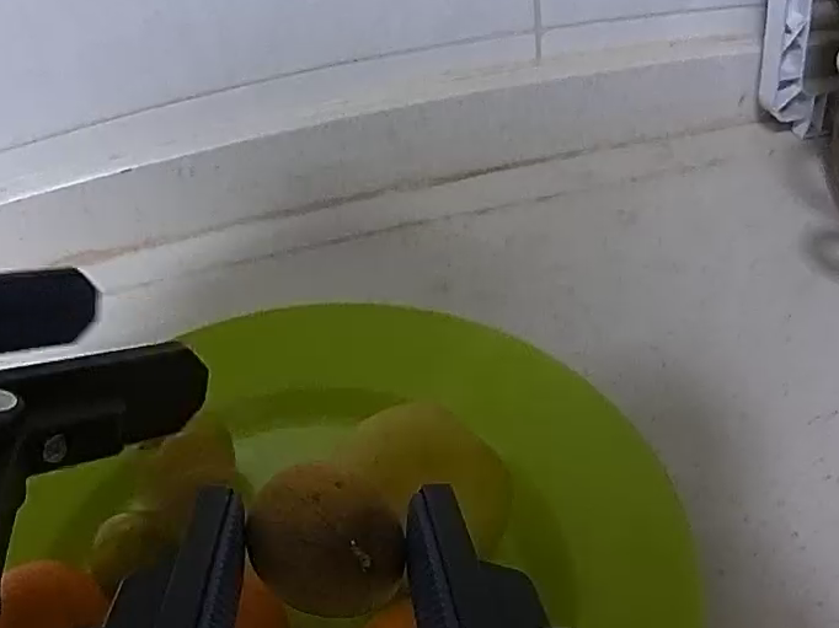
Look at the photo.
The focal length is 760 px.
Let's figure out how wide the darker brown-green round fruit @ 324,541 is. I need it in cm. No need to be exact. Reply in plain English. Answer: That'd be about 3 centimeters.
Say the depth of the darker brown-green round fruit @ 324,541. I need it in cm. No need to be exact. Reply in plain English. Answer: The depth is 11 centimeters.
